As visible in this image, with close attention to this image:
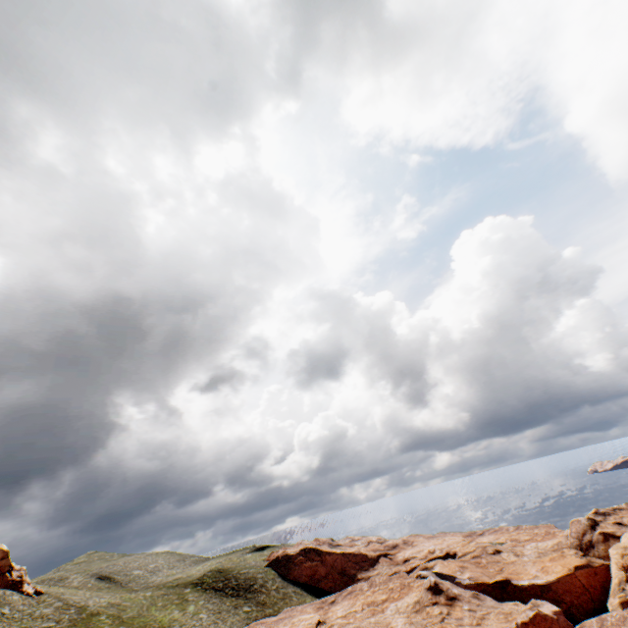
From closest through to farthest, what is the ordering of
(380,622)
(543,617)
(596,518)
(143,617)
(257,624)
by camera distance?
(543,617), (380,622), (257,624), (143,617), (596,518)

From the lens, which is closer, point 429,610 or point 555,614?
point 555,614

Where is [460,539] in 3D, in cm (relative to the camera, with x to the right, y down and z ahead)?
(3653, 5608, 7819)

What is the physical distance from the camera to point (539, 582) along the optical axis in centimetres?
4838

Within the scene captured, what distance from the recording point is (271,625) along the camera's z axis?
164 feet

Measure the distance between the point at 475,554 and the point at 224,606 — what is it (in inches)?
1932

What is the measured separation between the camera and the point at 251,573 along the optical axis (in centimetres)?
6812

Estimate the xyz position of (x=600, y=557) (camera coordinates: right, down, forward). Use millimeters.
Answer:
(53802, 45866, 59062)

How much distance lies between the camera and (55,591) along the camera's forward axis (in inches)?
2404

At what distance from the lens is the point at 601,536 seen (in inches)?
2352

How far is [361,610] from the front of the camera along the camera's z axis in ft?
167

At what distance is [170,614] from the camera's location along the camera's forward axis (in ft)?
180

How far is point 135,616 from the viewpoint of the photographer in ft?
179

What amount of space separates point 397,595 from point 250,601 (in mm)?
27771

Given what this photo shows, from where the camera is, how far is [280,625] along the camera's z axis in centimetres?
4972

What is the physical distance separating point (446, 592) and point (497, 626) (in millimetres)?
12001

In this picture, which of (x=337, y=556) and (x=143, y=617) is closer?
(x=143, y=617)

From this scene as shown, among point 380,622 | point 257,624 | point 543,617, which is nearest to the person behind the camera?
point 543,617

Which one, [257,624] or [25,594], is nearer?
[257,624]

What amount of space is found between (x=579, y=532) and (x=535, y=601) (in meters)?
33.1

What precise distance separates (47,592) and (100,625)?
17.8 meters

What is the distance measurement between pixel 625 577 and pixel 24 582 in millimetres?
100302

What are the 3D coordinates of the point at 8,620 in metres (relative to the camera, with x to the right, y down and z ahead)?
(-48.40, 48.55, 49.72)
